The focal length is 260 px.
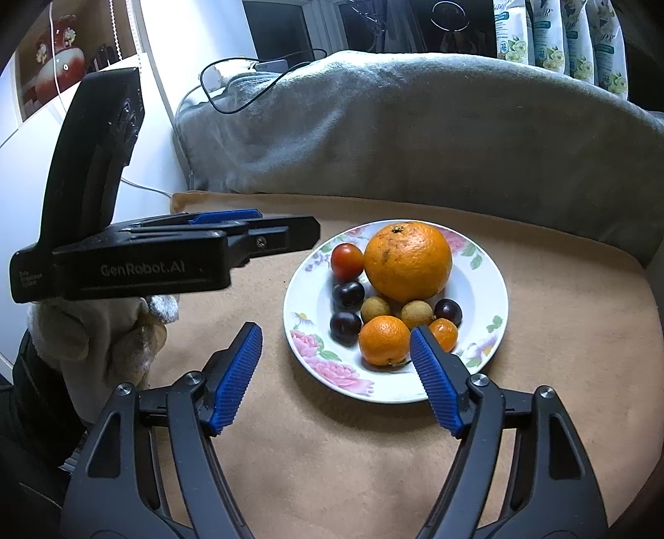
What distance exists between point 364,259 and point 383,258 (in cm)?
2.4

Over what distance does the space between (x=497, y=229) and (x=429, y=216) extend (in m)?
0.081

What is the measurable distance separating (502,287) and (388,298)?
93 millimetres

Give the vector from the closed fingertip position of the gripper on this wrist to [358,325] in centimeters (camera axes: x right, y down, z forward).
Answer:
(1.8, 1.2, 6.3)

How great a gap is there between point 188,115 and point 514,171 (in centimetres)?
53.2

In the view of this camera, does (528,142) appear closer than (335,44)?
Yes

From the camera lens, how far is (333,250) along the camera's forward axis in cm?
23.0

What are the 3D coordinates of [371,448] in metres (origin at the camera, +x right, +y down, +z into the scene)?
(0.025, 0.122, 0.133)

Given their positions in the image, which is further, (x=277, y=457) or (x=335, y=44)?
(x=335, y=44)

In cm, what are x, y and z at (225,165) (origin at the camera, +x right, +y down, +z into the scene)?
(-19.3, -17.4, 40.7)

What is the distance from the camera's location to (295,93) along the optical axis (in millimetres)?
259

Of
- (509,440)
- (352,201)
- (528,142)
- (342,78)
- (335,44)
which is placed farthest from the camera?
(335,44)

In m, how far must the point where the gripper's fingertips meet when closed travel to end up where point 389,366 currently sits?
0.067

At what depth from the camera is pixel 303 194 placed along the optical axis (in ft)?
1.152

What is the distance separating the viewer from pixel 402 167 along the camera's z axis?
26.0 centimetres

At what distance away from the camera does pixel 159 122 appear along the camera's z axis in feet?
1.256

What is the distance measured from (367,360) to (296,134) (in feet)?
0.883

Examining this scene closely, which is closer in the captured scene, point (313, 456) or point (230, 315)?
point (313, 456)

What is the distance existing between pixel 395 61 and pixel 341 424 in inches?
12.53

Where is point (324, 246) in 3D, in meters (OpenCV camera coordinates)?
(-0.009, -0.016, 0.250)

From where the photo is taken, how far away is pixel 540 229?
0.219 m

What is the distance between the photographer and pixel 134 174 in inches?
14.64

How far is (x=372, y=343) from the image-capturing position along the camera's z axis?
0.534 ft

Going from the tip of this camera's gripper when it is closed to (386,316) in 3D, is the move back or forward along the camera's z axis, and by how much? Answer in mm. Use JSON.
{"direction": "forward", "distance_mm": 45}

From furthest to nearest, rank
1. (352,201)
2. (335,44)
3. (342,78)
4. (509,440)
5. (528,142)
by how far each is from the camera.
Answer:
(335,44)
(352,201)
(342,78)
(528,142)
(509,440)

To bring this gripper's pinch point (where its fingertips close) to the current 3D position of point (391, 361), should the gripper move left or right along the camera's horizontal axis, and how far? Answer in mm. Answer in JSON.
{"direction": "right", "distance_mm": 38}

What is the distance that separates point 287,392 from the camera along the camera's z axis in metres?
0.177
